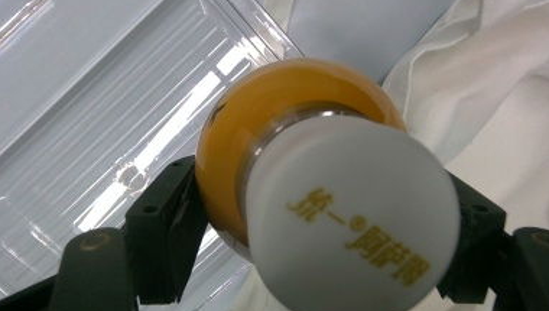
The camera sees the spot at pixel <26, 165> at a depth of 8.5 inches.
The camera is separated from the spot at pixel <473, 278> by 3.0 inches.
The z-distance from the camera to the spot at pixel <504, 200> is 9.8 inches.
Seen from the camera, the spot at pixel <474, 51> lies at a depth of 6.8 inches.
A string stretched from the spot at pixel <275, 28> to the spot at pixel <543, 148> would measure 9.0 inches.
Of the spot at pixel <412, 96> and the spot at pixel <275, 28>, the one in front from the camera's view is the spot at pixel <412, 96>.
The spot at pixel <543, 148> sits 9.7 inches from the camera.
